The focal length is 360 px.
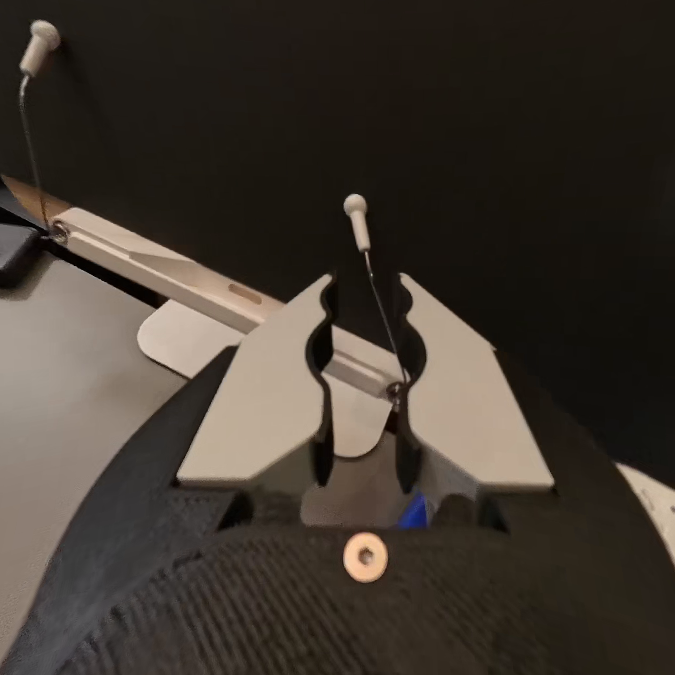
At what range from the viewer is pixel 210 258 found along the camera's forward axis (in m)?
0.191

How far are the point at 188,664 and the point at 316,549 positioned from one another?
18mm

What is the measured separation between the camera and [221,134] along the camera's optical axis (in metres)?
0.161

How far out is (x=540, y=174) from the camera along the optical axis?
127 mm

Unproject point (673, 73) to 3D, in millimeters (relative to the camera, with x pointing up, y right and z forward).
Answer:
(88, 112, 103)

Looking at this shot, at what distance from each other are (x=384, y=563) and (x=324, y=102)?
0.516 feet

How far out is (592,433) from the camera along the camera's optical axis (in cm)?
16.5

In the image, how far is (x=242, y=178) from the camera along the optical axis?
16.7 centimetres

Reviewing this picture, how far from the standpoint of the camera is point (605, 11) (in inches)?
4.01

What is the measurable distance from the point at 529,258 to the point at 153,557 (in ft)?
0.493

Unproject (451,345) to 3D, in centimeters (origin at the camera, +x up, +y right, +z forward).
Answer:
(-0.1, 3.1, 9.3)

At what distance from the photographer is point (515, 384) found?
8.1 centimetres

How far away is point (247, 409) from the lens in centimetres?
8.0

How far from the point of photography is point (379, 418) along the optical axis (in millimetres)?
315

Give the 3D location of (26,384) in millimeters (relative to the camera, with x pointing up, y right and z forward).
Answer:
(-31, -224, 288)

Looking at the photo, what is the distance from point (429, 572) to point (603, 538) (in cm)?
2.9

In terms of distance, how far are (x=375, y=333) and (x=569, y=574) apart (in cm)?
13.4
